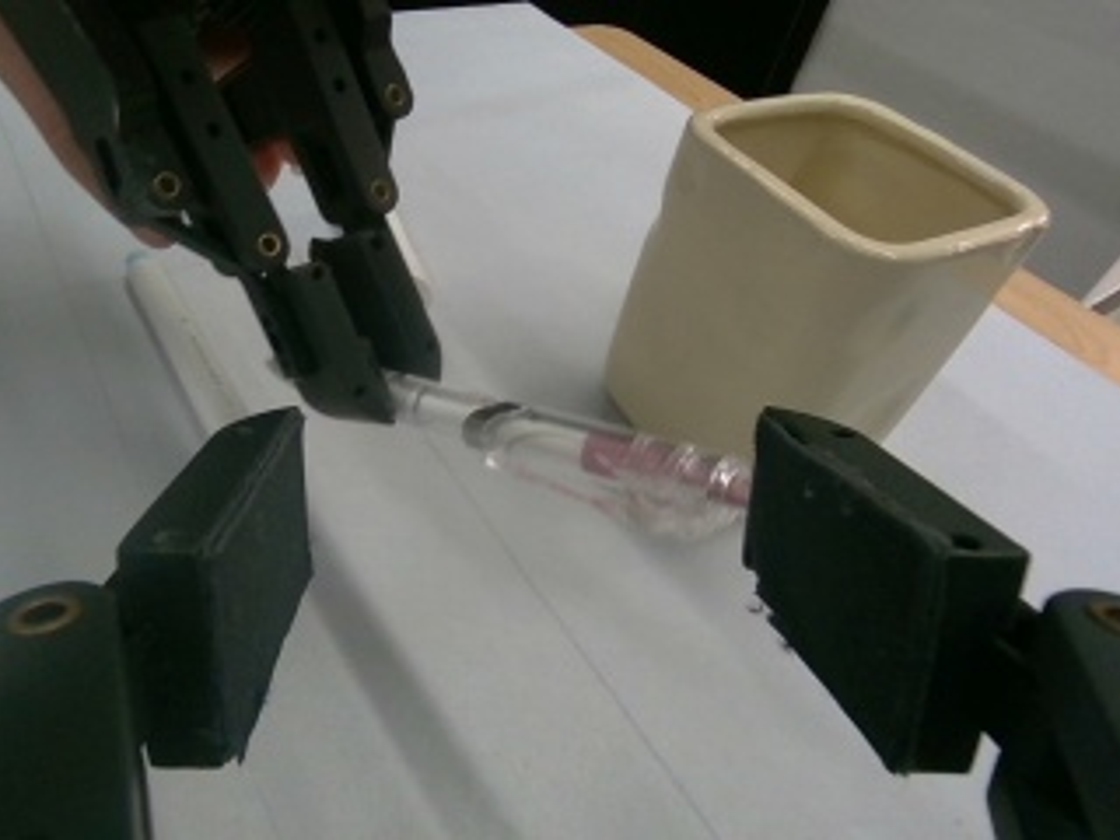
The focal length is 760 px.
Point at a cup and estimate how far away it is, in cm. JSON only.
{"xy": [841, 236], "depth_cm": 17.9}
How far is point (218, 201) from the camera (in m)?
0.147
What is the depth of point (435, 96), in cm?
45.4
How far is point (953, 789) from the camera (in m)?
0.200
